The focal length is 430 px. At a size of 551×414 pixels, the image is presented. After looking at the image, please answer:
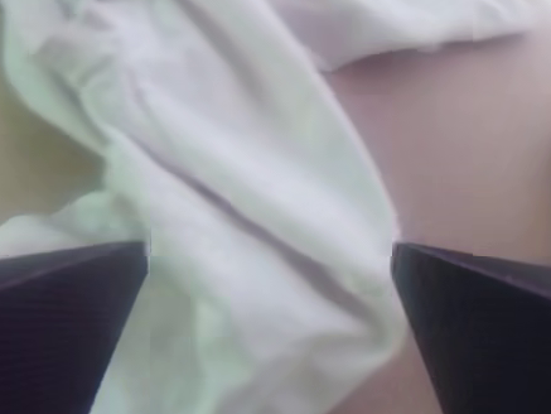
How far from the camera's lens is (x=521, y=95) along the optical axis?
29.6cm

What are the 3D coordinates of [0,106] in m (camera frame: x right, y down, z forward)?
(-0.182, -0.060, 0.239)

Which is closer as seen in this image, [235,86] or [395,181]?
[235,86]

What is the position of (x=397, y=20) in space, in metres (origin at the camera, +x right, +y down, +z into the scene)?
(0.082, -0.121, 0.259)

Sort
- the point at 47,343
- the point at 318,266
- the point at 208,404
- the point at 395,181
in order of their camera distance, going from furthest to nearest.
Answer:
1. the point at 395,181
2. the point at 208,404
3. the point at 318,266
4. the point at 47,343

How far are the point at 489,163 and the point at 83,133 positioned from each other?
258 millimetres

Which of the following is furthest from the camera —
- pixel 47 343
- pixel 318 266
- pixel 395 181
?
pixel 395 181

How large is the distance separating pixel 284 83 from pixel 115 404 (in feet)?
0.606

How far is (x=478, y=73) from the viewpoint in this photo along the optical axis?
296 mm

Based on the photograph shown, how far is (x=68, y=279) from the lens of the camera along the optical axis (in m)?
0.076

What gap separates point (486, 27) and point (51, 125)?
0.324m

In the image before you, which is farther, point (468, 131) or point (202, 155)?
point (468, 131)

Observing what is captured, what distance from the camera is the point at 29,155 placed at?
0.233 m

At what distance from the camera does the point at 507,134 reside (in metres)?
0.283

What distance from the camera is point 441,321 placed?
0.295 ft

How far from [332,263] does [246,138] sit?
64mm

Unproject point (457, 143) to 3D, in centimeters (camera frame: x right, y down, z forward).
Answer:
(12.4, -4.0, 27.5)

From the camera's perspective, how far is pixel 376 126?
0.269 m

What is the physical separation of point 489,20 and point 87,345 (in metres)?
0.343

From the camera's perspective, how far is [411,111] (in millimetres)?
276

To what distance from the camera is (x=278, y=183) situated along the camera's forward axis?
0.178 meters

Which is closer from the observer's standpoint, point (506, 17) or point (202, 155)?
point (202, 155)
